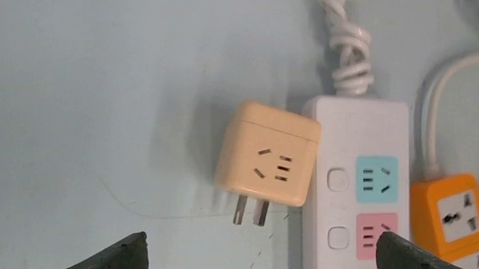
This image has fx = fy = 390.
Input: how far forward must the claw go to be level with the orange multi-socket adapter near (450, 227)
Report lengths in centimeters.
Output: Still 9.2 cm.
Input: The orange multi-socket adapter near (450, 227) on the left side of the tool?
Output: nope
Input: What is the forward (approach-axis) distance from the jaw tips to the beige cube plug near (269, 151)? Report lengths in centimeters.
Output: 9.4 cm forward.
